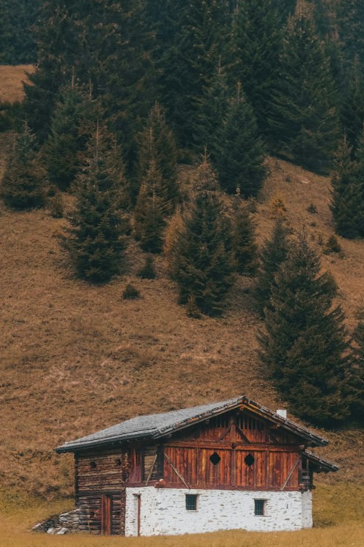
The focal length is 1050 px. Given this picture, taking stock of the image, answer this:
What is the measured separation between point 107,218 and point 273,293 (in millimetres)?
13406

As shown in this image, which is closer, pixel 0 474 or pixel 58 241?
pixel 0 474

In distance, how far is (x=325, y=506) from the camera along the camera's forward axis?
51440 millimetres

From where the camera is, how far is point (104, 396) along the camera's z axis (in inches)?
2382

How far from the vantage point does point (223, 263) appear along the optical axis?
238ft

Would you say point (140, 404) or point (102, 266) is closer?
point (140, 404)

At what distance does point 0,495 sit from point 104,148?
36063mm

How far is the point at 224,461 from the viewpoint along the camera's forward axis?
44.1 metres

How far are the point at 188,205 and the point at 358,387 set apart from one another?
19628 millimetres

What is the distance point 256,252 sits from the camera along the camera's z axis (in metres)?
77.5

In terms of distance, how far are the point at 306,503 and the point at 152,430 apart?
28.3ft

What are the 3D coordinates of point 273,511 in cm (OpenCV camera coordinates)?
(392, 1013, 4421)

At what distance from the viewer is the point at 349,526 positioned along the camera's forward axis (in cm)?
3981

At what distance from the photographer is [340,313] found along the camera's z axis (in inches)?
2617

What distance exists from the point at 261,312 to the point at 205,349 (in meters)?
7.50

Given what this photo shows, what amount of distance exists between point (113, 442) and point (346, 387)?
22.1 m

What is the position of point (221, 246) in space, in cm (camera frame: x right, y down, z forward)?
(271, -186, 7279)

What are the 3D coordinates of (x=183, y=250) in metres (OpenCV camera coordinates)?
(0.07, -1.57, 73.08)

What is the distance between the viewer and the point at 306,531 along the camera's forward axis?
123ft

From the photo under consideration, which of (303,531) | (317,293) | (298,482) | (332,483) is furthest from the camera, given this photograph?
(317,293)

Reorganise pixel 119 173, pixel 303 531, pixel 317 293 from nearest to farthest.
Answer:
pixel 303 531, pixel 317 293, pixel 119 173

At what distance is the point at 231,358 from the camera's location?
66757 millimetres

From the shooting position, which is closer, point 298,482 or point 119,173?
point 298,482
